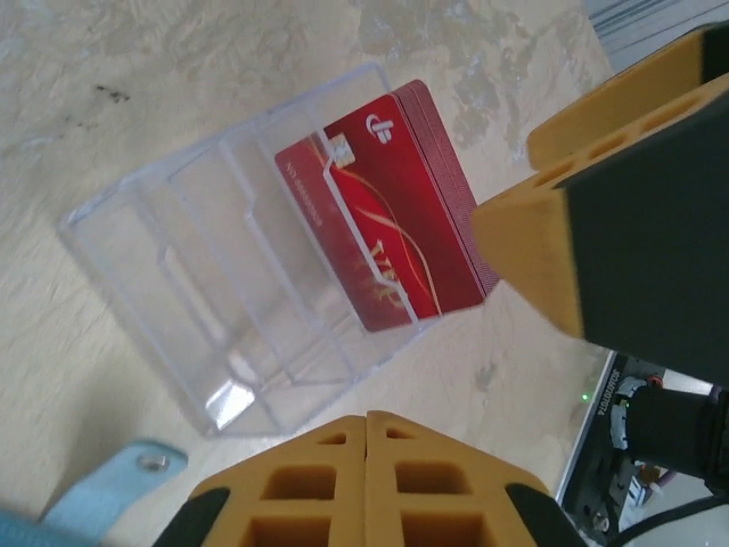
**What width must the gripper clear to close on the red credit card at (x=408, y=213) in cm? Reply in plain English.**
The red credit card at (x=408, y=213): about 6.4 cm.

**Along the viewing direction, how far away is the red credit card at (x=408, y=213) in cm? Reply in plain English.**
Depth: 16.7 cm.

